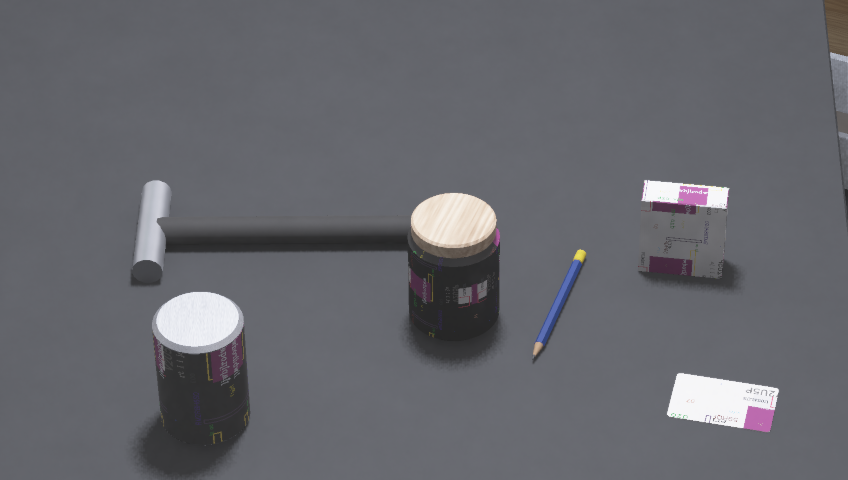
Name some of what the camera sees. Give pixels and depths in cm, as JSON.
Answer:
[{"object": "jar", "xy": [453, 267], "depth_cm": 230.9}, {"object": "can", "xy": [201, 368], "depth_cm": 221.6}]

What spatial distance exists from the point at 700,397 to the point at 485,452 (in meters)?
0.191

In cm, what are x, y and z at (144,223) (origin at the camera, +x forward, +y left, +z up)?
(245.6, 24.8, 1.5)

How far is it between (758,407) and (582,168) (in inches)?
13.64

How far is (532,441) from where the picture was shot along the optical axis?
227.6 centimetres

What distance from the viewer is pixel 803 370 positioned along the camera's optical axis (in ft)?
7.671

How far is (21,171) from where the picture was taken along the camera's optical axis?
255.5 cm

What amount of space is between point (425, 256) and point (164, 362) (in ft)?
0.797

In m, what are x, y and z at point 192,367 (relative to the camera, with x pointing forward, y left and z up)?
(2.216, 0.185, -0.102)

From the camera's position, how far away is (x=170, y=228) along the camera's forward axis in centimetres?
245.4

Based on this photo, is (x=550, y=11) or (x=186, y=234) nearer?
(x=186, y=234)

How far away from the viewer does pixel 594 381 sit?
2.331 m

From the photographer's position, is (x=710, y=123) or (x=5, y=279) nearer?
(x=5, y=279)

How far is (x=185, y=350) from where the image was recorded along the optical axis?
7.239 feet

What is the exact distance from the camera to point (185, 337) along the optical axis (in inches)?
87.18

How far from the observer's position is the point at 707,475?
7.363ft

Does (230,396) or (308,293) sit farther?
(308,293)

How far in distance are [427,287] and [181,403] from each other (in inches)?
9.32
